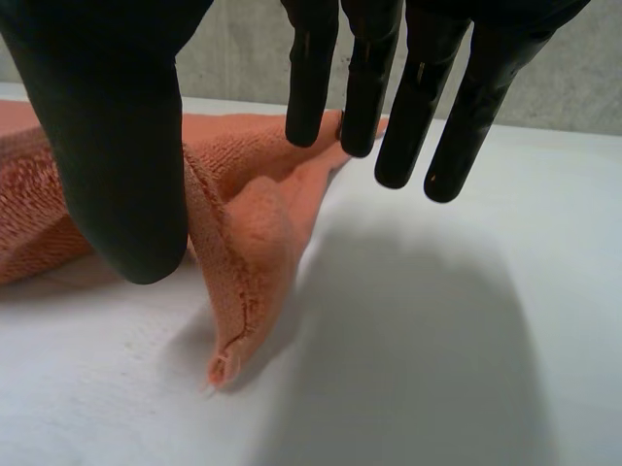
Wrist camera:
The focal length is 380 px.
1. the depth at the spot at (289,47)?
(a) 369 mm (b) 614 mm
(b)
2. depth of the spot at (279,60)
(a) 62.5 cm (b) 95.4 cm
(a)
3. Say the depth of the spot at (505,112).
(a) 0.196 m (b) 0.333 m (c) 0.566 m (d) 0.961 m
(c)
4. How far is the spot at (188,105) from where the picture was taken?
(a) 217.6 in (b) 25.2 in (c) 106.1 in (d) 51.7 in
(b)
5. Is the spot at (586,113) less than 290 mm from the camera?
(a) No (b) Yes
(a)
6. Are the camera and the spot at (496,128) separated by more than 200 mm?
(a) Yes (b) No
(a)
